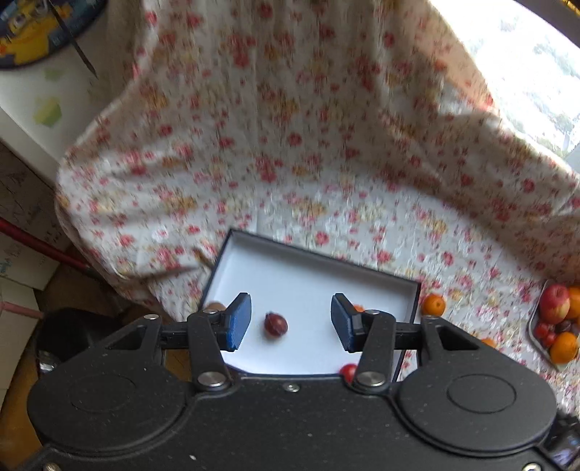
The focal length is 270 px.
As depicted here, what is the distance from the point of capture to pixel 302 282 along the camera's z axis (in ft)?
1.458

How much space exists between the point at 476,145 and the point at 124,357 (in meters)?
0.523

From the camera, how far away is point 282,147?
1.575ft

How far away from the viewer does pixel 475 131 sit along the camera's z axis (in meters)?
0.362

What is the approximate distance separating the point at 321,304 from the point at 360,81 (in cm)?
37.0

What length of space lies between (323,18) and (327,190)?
31.4 centimetres

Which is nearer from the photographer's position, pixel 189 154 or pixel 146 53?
pixel 146 53

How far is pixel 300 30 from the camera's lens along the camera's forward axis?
0.322 m

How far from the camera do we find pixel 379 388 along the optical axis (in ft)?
0.183

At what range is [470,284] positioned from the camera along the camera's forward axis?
41.3 centimetres

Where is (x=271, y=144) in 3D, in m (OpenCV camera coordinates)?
(-0.040, -0.167, 0.475)

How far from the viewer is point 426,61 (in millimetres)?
334

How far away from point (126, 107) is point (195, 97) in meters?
0.118

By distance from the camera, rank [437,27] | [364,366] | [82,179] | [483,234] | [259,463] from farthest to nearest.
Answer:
[483,234]
[82,179]
[437,27]
[364,366]
[259,463]

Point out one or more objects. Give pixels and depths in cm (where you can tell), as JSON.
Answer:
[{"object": "white floor", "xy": [312, 279], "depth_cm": 44.5}, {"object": "dark plum", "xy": [276, 325], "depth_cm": 39.5}, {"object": "dark stool", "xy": [73, 333], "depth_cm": 55.1}, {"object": "red tomato", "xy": [349, 371]}, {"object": "white cabinet", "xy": [33, 120]}]

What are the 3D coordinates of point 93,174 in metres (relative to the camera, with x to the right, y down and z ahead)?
(-0.353, -0.108, 0.375)

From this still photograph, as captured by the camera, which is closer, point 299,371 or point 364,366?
point 364,366

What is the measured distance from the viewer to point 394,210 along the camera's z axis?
48.1 cm
